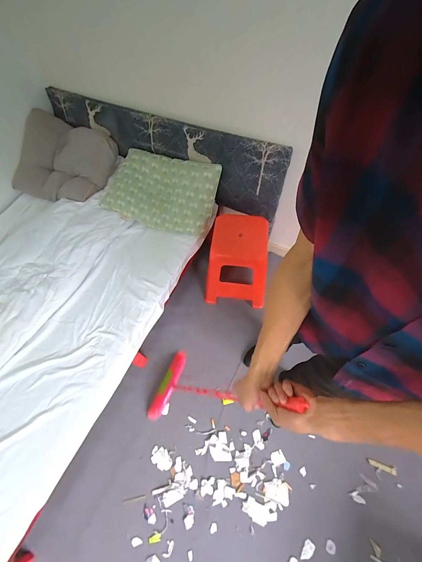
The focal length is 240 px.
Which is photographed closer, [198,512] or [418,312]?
[418,312]

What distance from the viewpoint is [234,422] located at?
1.215 metres

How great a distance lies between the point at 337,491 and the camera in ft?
3.522

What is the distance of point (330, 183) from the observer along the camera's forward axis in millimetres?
243

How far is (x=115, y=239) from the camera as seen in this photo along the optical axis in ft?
4.345

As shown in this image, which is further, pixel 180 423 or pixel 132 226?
pixel 132 226

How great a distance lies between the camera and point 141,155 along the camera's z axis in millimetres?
1351

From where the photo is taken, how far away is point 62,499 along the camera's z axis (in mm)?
1045

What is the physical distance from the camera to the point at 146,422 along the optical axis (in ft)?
3.916

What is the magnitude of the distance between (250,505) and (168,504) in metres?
0.363

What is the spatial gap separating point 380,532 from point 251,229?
1.439 m

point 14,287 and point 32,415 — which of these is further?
point 14,287

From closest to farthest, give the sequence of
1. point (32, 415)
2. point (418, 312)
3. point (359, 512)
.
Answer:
point (418, 312) < point (32, 415) < point (359, 512)

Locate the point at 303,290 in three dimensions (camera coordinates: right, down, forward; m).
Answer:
(0.168, 0.017, 0.436)

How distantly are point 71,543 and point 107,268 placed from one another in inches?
46.58

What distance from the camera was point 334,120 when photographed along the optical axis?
0.699 ft

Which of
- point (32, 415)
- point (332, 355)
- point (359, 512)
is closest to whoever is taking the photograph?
point (332, 355)

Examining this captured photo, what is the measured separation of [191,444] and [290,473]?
1.557 feet

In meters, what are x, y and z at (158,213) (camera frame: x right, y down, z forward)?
(-0.291, -0.375, 1.333)

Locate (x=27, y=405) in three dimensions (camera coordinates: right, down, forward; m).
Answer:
(-0.734, 0.497, 0.959)

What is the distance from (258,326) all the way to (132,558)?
1.141m

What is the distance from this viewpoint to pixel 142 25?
24.5 centimetres

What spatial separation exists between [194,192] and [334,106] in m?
1.072
